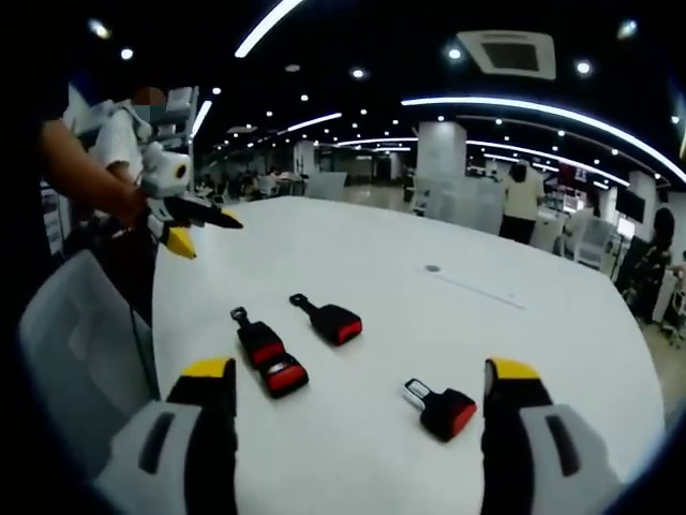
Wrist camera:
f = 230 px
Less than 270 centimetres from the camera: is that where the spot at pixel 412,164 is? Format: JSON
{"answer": false}
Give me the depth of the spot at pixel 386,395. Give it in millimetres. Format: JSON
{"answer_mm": 230}
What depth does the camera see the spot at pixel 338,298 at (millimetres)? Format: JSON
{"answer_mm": 422}
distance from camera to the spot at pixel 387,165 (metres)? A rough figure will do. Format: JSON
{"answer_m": 5.60}
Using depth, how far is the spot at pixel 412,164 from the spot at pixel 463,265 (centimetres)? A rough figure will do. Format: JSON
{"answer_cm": 559}
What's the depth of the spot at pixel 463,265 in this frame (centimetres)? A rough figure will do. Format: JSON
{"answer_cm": 59}
